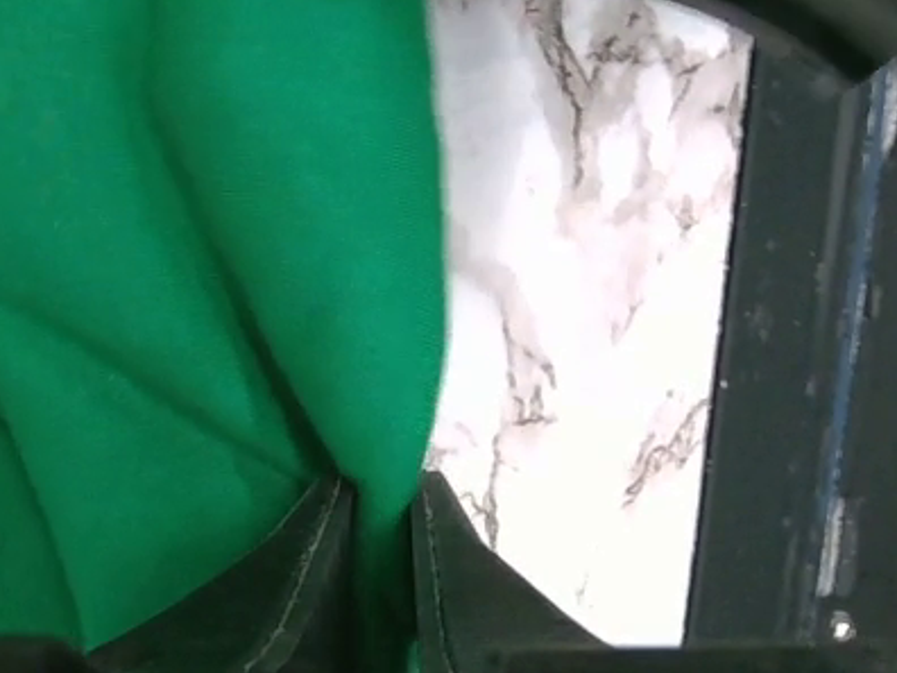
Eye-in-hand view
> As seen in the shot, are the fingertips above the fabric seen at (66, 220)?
No.
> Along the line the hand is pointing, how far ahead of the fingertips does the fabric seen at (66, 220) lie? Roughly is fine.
It's 22 mm.
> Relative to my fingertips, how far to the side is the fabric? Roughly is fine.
47 mm to the left or so.
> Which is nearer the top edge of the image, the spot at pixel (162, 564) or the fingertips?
The fingertips are nearer the top of the image than the spot at pixel (162, 564).
